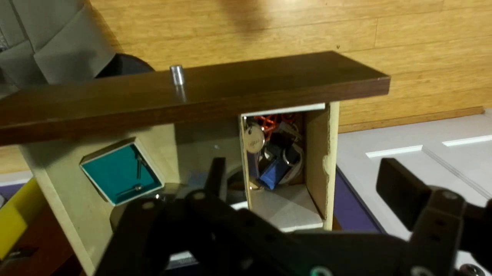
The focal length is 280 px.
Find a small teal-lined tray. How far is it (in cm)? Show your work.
Position in the image: (118, 167)
Edges: (93, 184), (151, 160)
Apparent size = √((151 − 93)² + (184 − 160)²) = 63 px
Physical size ≈ 7.7 cm
Distance from the camera = focal length × physical size ÷ apparent size = 280 × 7.7 ÷ 63 = 34.2 cm
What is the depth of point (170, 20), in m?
1.17
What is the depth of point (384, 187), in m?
0.15
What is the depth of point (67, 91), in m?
0.27
